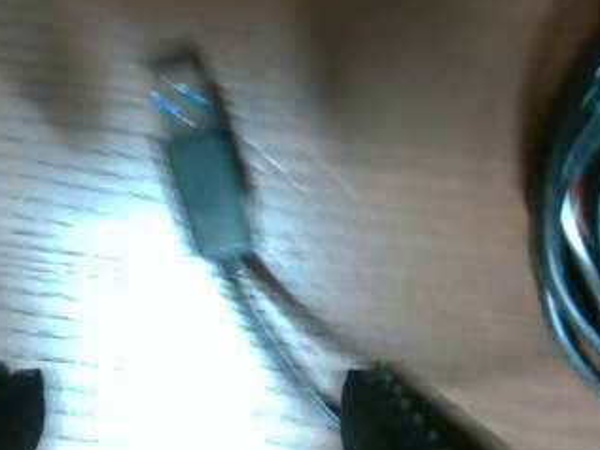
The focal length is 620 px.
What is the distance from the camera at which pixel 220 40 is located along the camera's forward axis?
0.12 meters

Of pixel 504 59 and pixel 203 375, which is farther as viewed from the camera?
pixel 203 375

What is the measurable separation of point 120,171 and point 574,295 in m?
0.11

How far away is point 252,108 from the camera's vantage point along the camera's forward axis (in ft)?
0.41

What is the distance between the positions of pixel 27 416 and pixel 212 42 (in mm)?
78

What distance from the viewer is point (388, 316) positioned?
6.08 inches

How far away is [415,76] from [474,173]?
26 millimetres

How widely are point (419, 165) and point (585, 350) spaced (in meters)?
0.07

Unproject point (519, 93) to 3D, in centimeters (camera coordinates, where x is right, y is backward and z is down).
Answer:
(4.5, -13.5, -2.8)

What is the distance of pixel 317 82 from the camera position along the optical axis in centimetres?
12.6

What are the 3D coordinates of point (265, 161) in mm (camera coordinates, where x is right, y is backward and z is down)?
(-8, -132, -14)

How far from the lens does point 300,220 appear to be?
0.14 m

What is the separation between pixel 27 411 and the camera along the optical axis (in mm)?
72

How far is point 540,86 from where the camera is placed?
0.14m

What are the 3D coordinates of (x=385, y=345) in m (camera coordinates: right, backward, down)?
(0.020, -0.158, 0.029)

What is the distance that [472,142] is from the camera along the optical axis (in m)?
0.14

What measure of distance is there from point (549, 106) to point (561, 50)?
0.01 m

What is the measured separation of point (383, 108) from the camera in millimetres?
131

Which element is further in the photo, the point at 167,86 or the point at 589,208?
the point at 589,208

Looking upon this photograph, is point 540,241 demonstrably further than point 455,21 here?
Yes

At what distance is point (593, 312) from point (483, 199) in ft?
0.12
